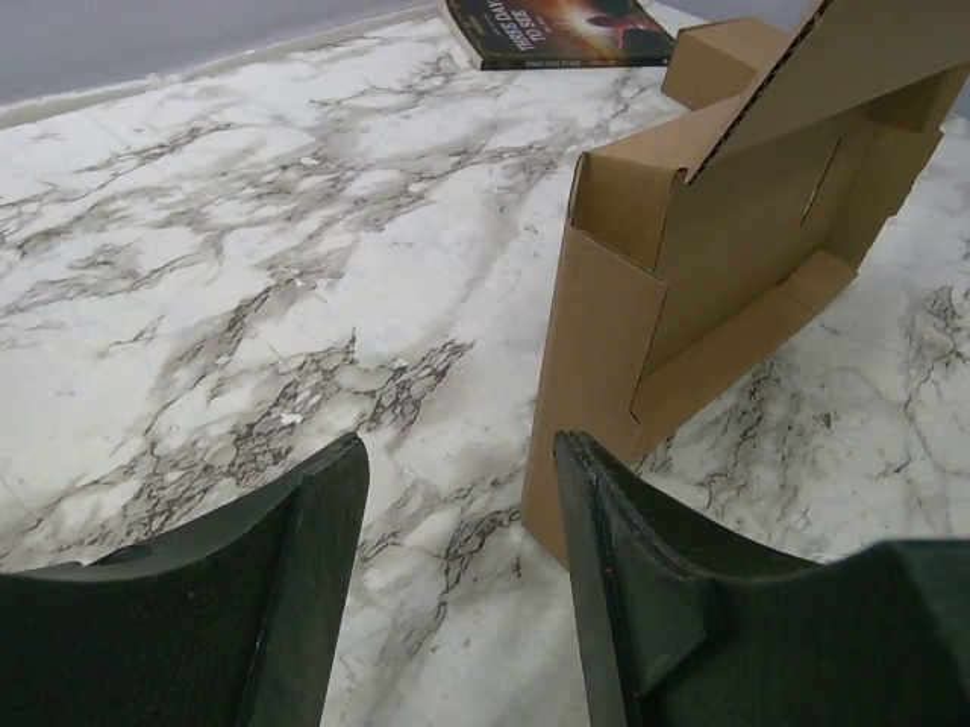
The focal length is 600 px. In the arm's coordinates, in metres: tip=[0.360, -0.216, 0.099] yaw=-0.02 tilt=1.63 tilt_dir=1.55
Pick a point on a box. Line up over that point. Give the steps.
Box: pixel (725, 265)
Where the gripper would land: (448, 588)
Gap right in the picture ~ 0.112 m
Gap up in the picture ~ 0.117 m
Picture right, in the arm's axes = (cos(yaw), sin(yaw)) = (cos(-0.02), sin(-0.02)) = (1.000, -0.020)
Picture up, in the arm's axes = (-sin(yaw), cos(yaw)) = (0.020, 1.000)
Move = gap right * picture right + gap up * picture up = 0.112 * (1.000, -0.020) + 0.117 * (0.020, 1.000) = (0.114, 0.115) m
Target = tip + move = (0.360, -0.216) + (0.114, 0.115) = (0.474, -0.101) m
Distance to move = sqrt(0.114**2 + 0.115**2) = 0.162 m
Lined up before the move (within 0.02 m)? 0.162 >= 0.02, so no
